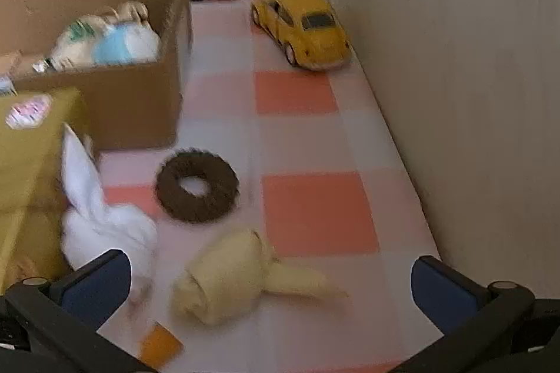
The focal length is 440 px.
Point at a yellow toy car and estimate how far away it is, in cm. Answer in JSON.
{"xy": [303, 35], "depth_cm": 31.4}
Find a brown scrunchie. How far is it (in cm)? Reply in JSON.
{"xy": [198, 186], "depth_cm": 22.9}
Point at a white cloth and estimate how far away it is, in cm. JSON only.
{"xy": [100, 217], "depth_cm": 17.9}
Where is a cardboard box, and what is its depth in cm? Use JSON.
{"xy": [135, 100], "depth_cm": 23.1}
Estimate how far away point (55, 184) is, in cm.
17.5
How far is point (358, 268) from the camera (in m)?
0.198
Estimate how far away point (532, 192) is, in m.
0.138
